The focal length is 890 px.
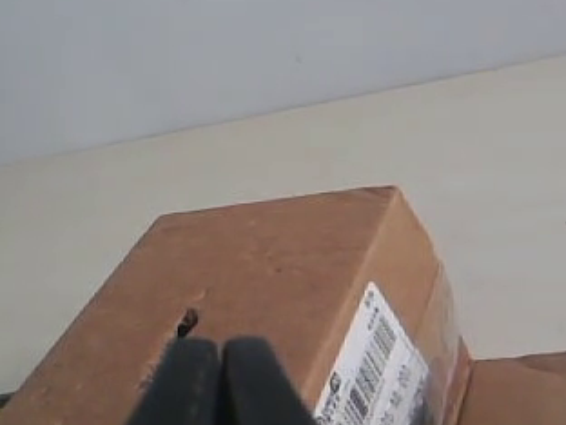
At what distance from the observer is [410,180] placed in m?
0.62

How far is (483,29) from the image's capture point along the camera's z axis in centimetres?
70.8

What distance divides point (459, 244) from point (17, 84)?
0.55m

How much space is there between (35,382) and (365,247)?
14.4 centimetres

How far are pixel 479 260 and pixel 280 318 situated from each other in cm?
20.9

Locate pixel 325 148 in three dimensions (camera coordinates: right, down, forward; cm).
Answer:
(3.4, -5.2, 71.6)

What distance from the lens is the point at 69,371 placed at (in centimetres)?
36.1

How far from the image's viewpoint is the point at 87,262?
27.33 inches

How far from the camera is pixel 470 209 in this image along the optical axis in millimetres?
563

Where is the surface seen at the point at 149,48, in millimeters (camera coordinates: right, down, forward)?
(-125, -154, 823)

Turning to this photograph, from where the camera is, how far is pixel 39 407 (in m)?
0.35

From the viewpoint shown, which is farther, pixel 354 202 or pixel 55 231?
pixel 55 231

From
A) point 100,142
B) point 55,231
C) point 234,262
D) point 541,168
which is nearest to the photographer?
point 234,262

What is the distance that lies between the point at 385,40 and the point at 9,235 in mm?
375

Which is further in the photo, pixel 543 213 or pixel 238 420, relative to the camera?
pixel 543 213

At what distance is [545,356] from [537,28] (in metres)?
0.35

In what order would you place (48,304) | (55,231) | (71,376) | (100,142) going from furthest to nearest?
(100,142)
(55,231)
(48,304)
(71,376)

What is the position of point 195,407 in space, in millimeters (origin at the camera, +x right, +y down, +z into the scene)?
(-9, 21, 96)

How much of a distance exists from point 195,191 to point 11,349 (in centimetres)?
19.8

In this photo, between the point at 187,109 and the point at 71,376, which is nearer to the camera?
the point at 71,376

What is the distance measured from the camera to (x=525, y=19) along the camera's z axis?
0.69 meters

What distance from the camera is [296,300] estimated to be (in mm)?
344

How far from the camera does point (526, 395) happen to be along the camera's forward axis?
40.9 centimetres
